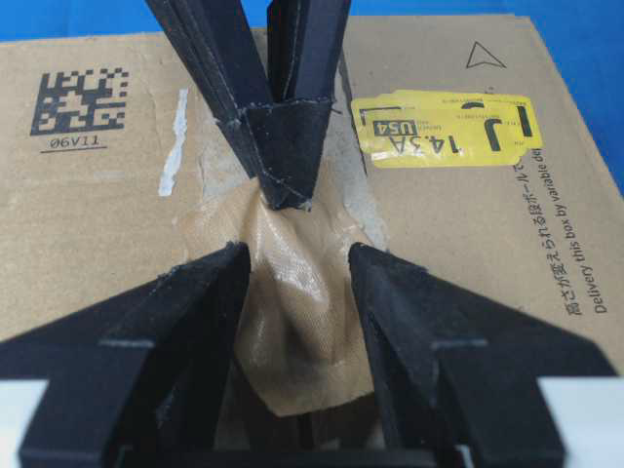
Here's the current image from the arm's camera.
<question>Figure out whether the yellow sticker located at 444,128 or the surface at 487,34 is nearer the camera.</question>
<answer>yellow sticker located at 444,128</answer>
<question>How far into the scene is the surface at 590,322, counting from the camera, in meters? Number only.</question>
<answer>0.172</answer>
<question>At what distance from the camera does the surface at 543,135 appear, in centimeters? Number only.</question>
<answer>21.0</answer>
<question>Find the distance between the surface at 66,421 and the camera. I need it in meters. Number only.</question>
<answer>0.068</answer>
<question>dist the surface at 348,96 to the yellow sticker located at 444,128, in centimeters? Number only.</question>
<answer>3.3</answer>
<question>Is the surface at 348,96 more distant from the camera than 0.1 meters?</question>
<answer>Yep</answer>
